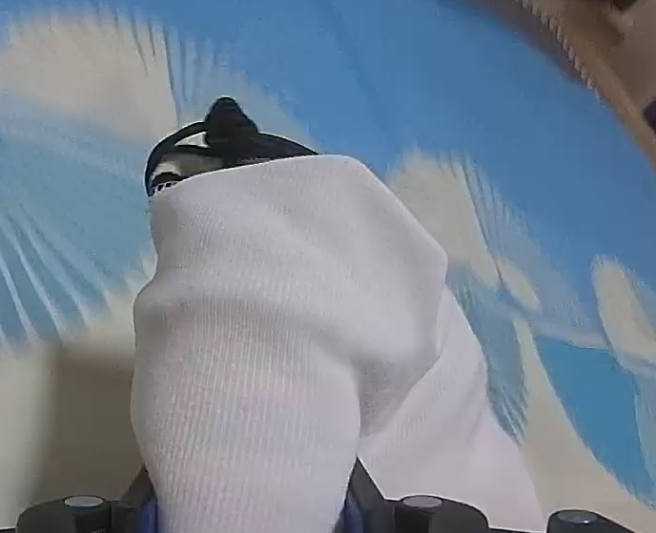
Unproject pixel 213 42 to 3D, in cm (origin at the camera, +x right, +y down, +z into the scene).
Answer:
(-7.8, -15.8, 47.5)

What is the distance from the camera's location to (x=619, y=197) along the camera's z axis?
87.7 centimetres

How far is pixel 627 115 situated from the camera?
1.23m

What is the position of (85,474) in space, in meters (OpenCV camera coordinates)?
(-0.083, 0.072, 0.226)

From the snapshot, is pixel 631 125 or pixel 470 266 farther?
pixel 631 125

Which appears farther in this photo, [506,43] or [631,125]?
[631,125]

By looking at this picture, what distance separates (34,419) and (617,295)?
1.902 ft

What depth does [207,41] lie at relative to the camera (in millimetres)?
473

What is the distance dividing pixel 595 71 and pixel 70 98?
3.965ft

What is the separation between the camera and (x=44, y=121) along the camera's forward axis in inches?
12.76

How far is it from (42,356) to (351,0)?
56.0 cm

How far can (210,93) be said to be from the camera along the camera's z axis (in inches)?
16.95

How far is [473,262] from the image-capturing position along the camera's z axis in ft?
1.64

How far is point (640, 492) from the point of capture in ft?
1.52

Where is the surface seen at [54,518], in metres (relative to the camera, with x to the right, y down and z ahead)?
(-0.039, 0.037, 0.092)

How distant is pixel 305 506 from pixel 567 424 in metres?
0.38

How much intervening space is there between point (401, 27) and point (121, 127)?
18.35 inches

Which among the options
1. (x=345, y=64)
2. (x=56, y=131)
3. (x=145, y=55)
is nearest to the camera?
(x=56, y=131)

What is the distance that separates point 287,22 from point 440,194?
0.641 feet

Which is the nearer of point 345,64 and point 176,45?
point 176,45

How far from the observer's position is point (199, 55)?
0.45 metres

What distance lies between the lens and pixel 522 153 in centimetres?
71.9

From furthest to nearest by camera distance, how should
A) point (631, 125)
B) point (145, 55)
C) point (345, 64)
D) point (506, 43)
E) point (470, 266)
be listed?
point (631, 125) > point (506, 43) > point (345, 64) > point (470, 266) > point (145, 55)
